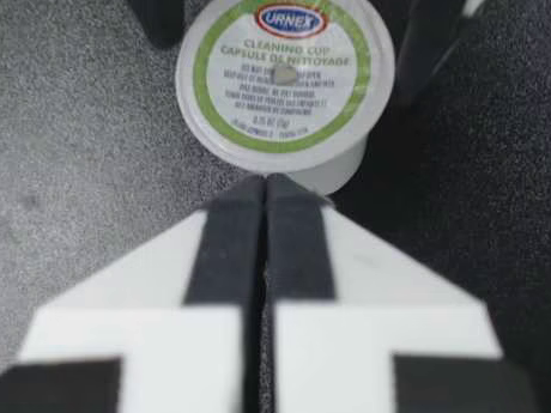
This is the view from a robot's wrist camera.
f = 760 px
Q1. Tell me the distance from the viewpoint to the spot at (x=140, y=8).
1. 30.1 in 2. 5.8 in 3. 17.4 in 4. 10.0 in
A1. 2. 5.8 in

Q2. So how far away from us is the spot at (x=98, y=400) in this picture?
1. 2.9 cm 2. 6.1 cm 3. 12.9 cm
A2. 2. 6.1 cm

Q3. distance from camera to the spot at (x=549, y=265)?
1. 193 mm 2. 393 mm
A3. 1. 193 mm

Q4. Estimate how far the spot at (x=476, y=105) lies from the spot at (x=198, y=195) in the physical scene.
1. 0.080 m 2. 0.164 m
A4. 1. 0.080 m

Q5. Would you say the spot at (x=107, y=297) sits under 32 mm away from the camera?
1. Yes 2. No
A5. 2. No

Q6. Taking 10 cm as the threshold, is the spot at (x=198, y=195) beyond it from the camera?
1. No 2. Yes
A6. 2. Yes

